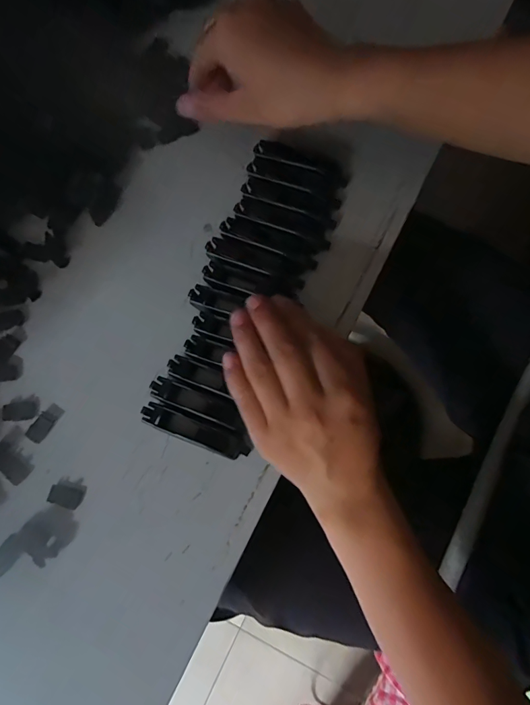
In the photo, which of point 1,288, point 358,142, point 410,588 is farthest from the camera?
point 358,142

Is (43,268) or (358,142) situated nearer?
(43,268)

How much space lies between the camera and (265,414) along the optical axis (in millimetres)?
238

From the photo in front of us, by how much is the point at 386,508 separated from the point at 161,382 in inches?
6.71

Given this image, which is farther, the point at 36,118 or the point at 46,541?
the point at 36,118

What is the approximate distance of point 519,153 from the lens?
28.0 centimetres

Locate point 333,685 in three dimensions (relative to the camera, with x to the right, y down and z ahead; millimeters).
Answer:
(127, 618, 737)

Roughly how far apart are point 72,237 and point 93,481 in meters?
0.185

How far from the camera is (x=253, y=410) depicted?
241 mm

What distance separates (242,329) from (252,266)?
67 mm

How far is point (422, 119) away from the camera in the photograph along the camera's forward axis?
0.869ft

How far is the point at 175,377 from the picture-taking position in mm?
277

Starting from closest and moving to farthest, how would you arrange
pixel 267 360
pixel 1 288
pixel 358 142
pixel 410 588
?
pixel 267 360 < pixel 410 588 < pixel 1 288 < pixel 358 142

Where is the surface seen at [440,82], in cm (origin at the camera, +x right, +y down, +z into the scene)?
(10.3, -15.8, 24.4)

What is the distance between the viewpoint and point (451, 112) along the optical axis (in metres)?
0.258

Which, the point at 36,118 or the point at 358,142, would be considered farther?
the point at 358,142

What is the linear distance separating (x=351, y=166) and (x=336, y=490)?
0.252 m

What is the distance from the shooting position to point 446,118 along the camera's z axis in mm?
263

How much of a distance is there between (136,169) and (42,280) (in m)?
0.116

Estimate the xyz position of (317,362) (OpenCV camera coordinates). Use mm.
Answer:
(30, 6, 233)

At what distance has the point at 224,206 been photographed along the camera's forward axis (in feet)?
1.044

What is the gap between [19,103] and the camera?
0.294m

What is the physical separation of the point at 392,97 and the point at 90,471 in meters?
0.310
